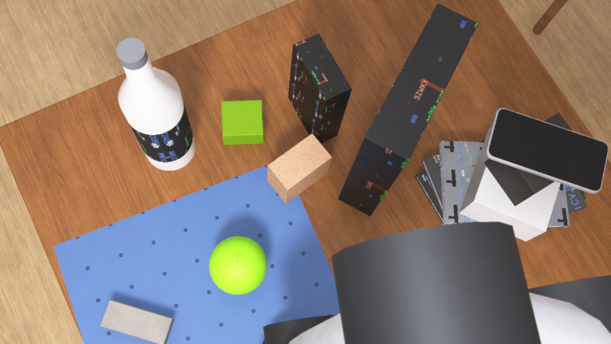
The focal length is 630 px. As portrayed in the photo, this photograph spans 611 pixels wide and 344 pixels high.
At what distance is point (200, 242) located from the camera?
2.989 feet

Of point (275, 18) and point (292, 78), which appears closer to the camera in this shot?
point (292, 78)

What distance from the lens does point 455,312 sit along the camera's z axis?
0.273 m

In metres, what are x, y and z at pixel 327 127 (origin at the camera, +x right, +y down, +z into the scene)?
(0.032, -0.065, 0.913)

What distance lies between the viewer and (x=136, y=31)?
5.739 ft

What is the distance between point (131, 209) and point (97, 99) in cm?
18.5

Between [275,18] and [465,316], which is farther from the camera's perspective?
[275,18]

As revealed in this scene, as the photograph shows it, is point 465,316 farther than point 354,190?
No

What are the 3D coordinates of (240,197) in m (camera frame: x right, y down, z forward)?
(-0.097, 0.038, 0.936)

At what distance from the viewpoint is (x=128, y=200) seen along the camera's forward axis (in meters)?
0.924

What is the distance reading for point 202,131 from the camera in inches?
37.96

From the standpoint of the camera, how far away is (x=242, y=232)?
920 millimetres

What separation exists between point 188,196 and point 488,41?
1.817 feet

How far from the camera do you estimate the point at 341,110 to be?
877 millimetres

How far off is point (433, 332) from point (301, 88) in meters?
0.648

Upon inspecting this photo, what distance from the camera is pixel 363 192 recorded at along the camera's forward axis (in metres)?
0.861

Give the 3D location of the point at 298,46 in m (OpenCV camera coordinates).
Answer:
(-0.009, -0.167, 0.830)

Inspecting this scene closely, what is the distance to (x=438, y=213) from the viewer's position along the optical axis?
946 millimetres

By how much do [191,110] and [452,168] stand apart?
0.408 metres

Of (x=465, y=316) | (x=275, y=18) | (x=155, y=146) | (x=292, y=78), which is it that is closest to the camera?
(x=465, y=316)

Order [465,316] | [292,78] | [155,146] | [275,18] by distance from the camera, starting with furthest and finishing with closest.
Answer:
[275,18] > [292,78] > [155,146] > [465,316]

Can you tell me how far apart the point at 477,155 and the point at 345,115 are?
21.0cm

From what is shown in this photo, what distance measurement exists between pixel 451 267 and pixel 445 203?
0.655 metres
